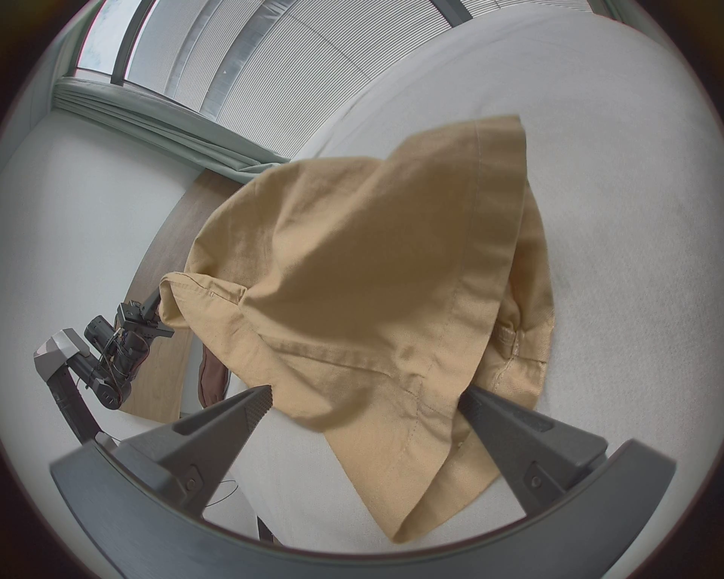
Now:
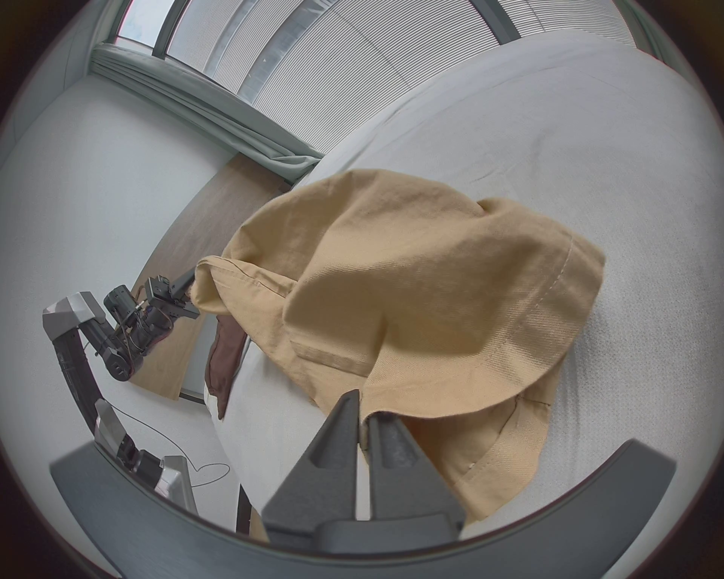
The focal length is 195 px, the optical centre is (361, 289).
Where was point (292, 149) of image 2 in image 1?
[258, 158]
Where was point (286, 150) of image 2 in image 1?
[252, 160]
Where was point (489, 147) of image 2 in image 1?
[431, 124]
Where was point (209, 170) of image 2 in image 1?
[178, 190]
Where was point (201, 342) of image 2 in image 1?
[192, 364]
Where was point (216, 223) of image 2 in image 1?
[191, 243]
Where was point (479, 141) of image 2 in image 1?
[422, 121]
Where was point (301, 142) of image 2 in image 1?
[266, 150]
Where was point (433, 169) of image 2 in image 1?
[379, 157]
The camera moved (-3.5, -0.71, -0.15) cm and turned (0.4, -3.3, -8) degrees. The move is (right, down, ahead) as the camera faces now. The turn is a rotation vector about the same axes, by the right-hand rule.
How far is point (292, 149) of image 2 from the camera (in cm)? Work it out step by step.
Match in image 1: (258, 158)
Lens distortion: too large to triangulate
Estimated depth: about 103.7 cm
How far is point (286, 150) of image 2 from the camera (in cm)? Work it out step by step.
Match in image 1: (252, 160)
Lens distortion: too large to triangulate
Estimated depth: about 103.0 cm
